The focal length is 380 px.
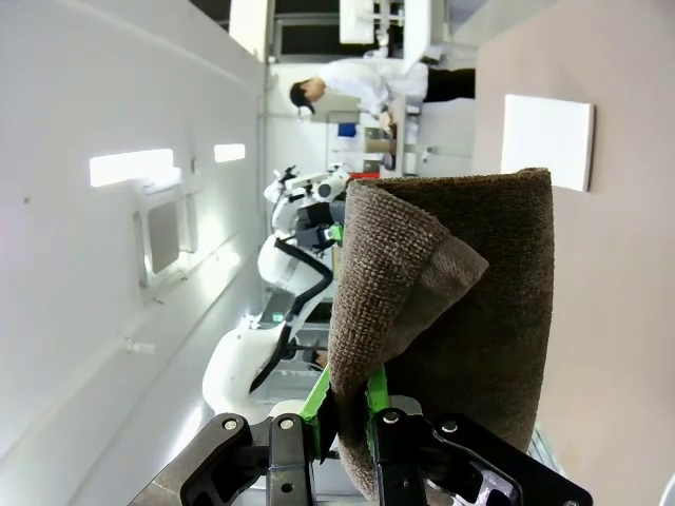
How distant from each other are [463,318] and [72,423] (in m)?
2.30

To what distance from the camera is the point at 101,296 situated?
204.4 cm

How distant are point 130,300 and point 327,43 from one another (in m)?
4.68

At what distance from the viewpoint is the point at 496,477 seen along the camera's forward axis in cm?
7.5

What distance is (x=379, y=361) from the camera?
120mm

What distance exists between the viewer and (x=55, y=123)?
4.975 ft

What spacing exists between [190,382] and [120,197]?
5.989 ft

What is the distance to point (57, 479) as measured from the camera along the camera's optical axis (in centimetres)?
139.1

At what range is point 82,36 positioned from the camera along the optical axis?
5.099 ft

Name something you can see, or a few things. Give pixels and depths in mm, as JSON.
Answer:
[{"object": "stand", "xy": [546, 143], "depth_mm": 404}, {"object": "cloth", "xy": [463, 316], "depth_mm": 131}]

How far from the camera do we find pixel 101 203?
6.623 feet

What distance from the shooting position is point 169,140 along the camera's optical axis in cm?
280.7

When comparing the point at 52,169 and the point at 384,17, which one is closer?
the point at 52,169

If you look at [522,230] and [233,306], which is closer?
[522,230]

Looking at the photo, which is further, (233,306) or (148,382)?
(233,306)

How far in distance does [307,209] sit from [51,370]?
5.798 ft

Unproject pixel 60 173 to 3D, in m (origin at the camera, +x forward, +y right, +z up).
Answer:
(1.618, -1.454, 0.459)

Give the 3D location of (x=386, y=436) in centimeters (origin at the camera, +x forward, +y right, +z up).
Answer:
(9.1, 1.2, -4.5)
